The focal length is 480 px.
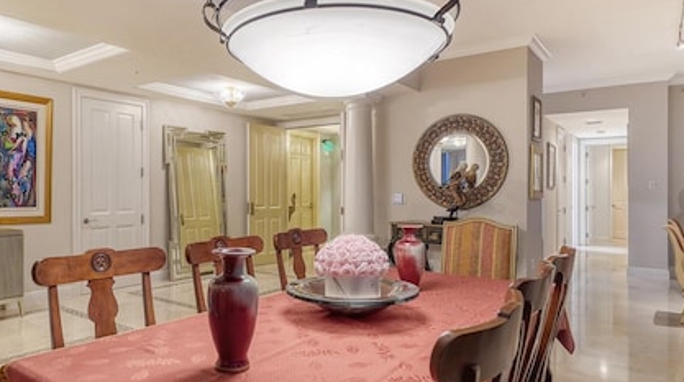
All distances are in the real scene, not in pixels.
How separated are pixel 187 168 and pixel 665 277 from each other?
6.28m

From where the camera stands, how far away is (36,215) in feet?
15.1

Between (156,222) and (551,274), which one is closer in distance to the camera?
(551,274)

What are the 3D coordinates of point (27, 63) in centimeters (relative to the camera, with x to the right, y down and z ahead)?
(-305, -124, 428)

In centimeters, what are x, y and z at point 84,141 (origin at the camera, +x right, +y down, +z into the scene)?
(-288, -55, 504)

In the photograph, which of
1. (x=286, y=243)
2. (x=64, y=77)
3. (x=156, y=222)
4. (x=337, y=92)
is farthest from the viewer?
(x=156, y=222)

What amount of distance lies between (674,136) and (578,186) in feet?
12.6

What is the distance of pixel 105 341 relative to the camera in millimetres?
1444

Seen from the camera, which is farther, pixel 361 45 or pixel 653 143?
pixel 653 143

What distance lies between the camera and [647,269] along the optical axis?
272 inches

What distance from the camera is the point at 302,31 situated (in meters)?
1.41

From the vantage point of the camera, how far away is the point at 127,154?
5525mm

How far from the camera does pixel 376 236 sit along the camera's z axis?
5276 millimetres

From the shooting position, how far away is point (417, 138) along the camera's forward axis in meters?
5.01

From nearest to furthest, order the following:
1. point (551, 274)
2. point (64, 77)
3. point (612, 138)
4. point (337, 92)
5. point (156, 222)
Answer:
1. point (551, 274)
2. point (337, 92)
3. point (64, 77)
4. point (156, 222)
5. point (612, 138)

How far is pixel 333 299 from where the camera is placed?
5.89 feet

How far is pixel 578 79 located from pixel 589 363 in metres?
4.26

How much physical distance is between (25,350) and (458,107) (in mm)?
4229

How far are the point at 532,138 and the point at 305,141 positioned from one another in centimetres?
451

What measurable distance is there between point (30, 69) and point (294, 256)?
3.54 metres

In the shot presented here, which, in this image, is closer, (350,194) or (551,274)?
(551,274)

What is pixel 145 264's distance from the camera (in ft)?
6.13

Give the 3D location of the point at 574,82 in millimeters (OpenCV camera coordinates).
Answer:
(3019, -1439, 6894)
